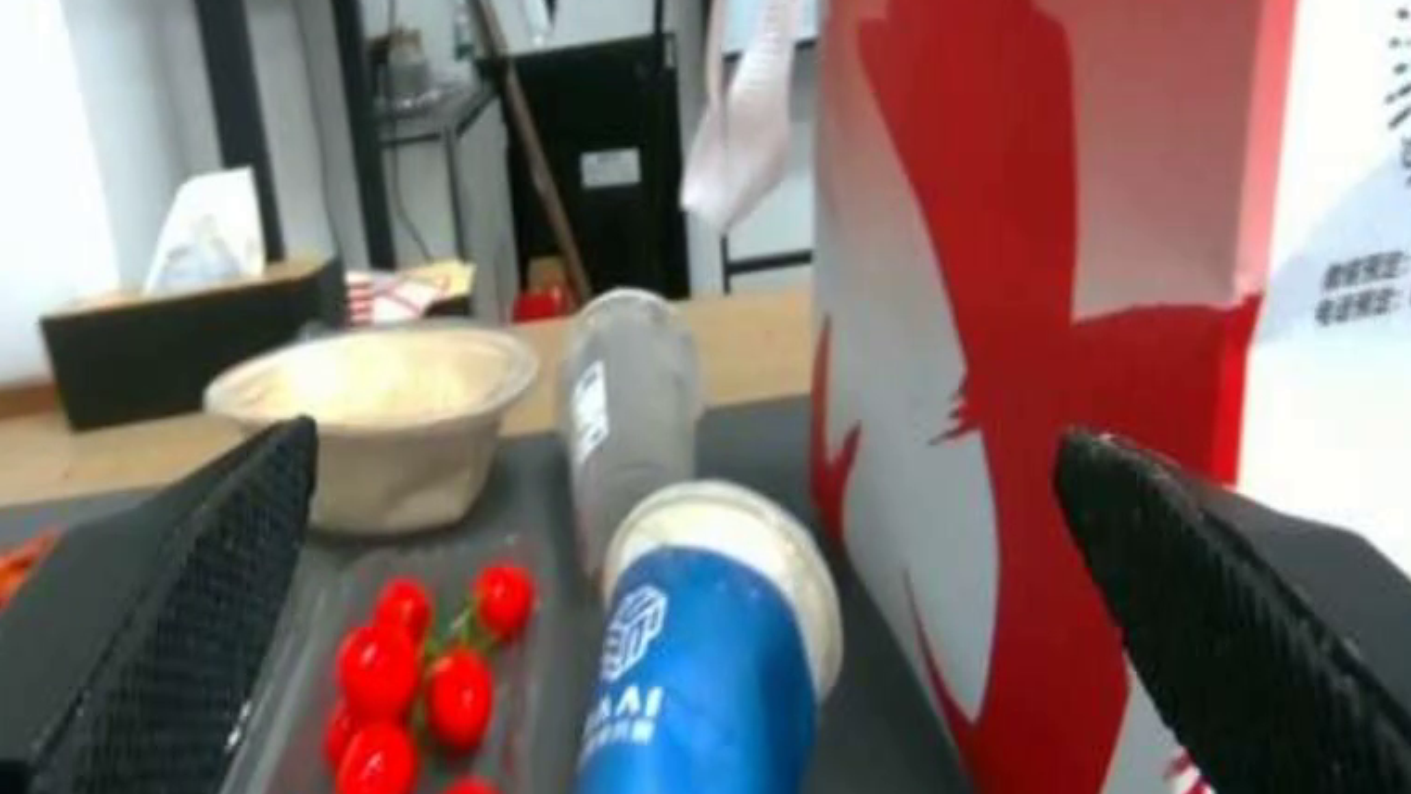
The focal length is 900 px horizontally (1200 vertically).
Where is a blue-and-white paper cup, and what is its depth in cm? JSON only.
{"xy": [688, 741], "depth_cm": 27.1}
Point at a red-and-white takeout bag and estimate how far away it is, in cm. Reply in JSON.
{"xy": [1122, 295], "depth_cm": 20.4}
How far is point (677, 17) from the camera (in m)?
2.442
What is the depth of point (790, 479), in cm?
53.5
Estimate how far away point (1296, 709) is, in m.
0.081
